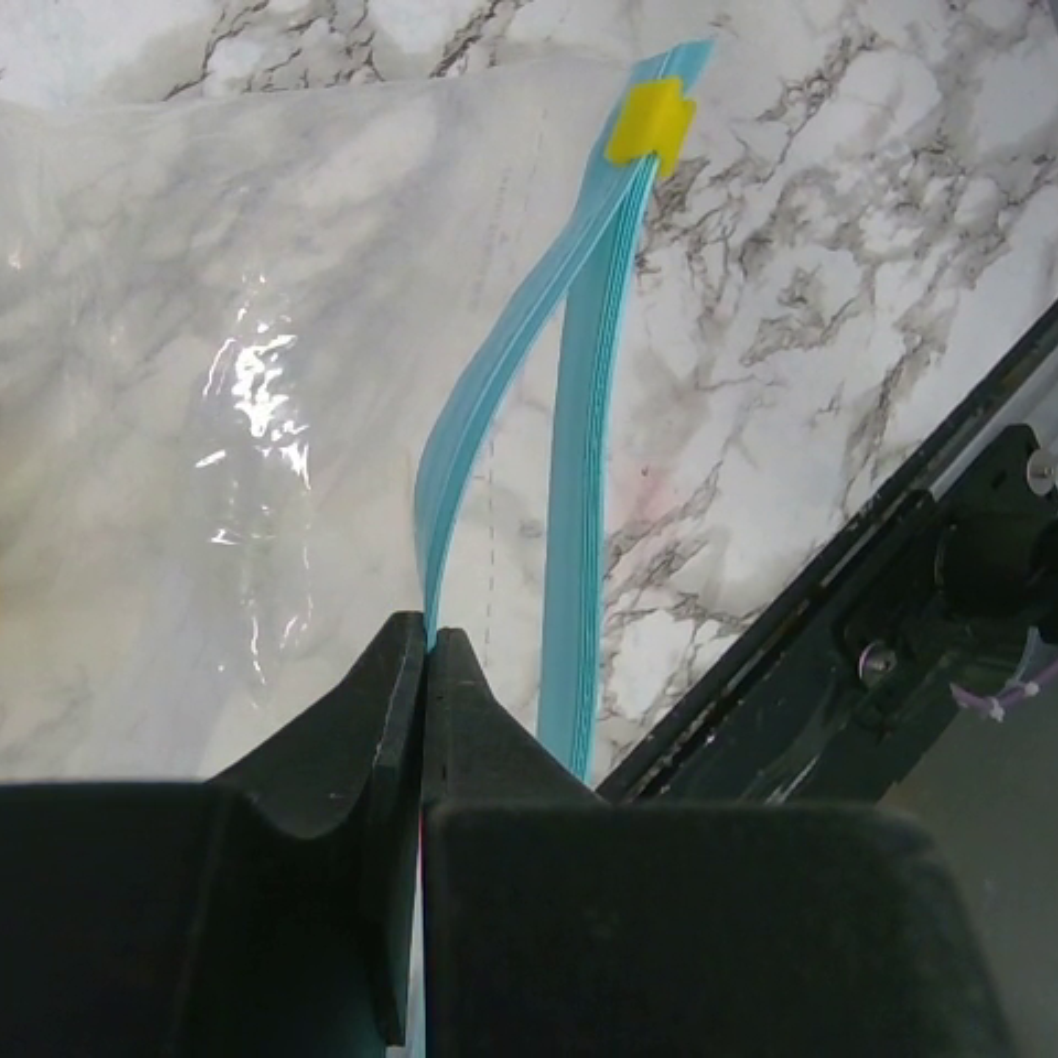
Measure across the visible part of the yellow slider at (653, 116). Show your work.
True size ≈ 1.2 cm
Endpoints: (640, 158), (666, 81)
Size in pixels = √((666 − 640)² + (158 − 81)²) = 81 px
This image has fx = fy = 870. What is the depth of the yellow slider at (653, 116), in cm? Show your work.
Distance = focal length × true size ÷ size in pixels = 870 × 1.2 ÷ 81 = 12.9 cm
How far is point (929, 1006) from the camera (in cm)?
3.0
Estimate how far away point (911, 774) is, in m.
0.513
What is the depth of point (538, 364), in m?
0.386
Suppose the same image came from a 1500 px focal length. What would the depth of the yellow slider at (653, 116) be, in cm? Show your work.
Distance = focal length × true size ÷ size in pixels = 1500 × 1.2 ÷ 81 = 22.2 cm
